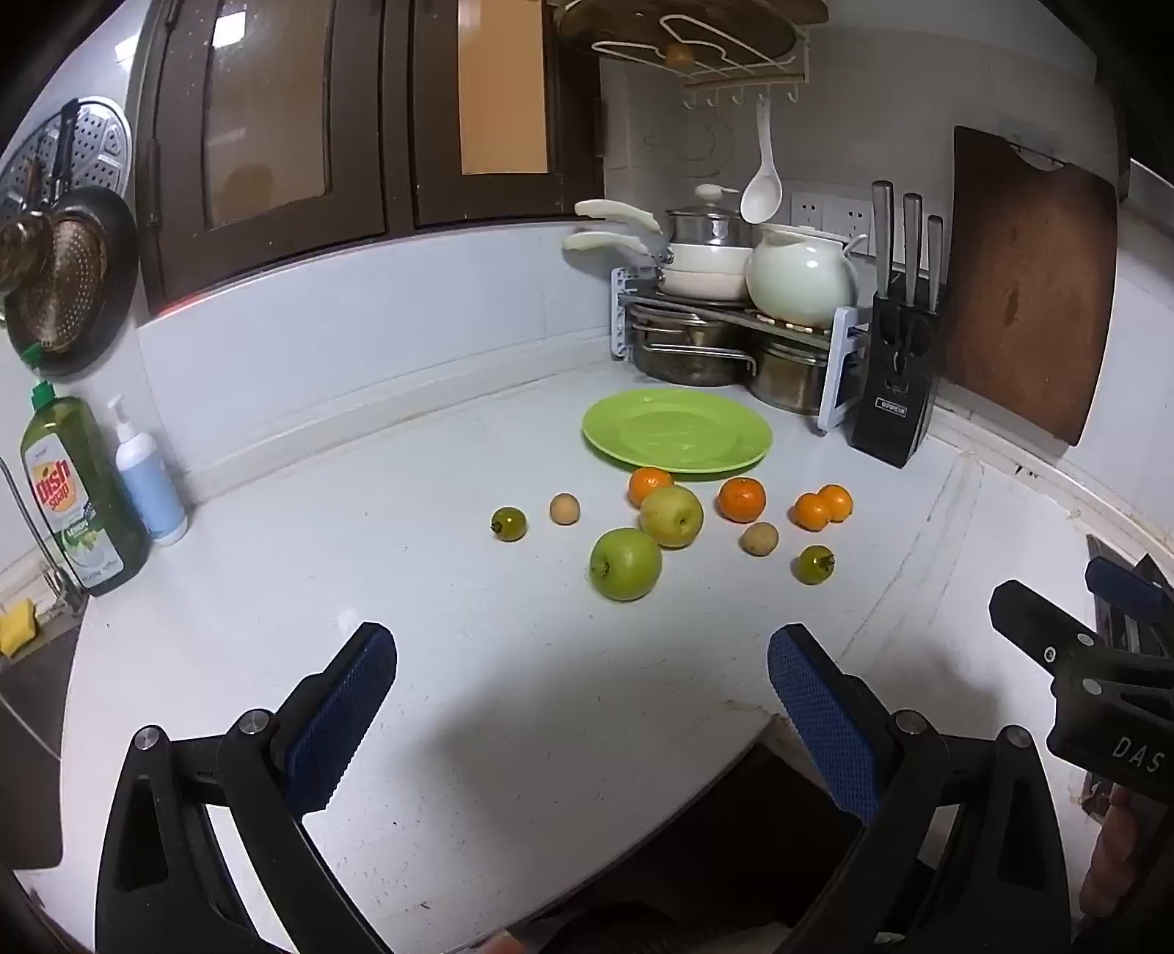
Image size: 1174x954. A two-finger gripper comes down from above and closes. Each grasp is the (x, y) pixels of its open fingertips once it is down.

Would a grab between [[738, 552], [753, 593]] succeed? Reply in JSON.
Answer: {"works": false, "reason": "misses"}

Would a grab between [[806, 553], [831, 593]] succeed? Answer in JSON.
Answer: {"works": true}

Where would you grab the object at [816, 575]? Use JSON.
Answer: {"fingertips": [[784, 562], [841, 585]]}

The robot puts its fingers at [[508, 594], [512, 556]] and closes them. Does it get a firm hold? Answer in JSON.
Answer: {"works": false, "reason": "misses"}

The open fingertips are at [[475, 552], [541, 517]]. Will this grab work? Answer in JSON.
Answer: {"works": true}

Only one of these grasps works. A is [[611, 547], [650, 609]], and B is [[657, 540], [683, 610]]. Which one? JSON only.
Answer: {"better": "A", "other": "slips"}

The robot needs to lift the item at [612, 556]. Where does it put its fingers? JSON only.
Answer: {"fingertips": [[562, 583], [678, 554]]}

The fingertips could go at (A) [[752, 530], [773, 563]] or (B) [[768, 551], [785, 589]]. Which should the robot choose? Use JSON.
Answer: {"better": "A", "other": "finger_hits_object"}

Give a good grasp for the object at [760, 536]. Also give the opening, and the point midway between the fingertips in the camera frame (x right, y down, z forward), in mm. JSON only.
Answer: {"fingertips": [[718, 552], [796, 542]], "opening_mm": 73, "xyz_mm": [143, 40, 347]}

